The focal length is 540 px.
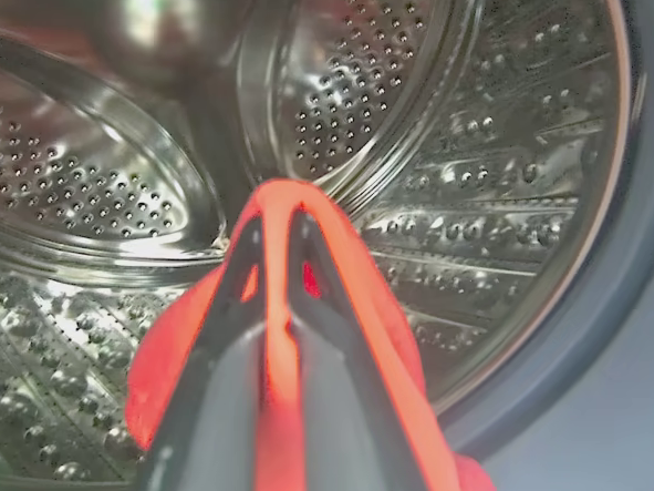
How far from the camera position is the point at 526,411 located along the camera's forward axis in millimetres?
269

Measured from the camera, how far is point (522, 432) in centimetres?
26.4

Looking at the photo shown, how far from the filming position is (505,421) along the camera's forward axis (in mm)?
273

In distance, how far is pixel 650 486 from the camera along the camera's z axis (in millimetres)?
215

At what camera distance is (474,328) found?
317 mm

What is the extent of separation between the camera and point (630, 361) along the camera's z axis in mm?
231

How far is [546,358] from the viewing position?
0.906 ft

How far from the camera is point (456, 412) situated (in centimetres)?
29.9

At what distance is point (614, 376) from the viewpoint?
0.238 meters
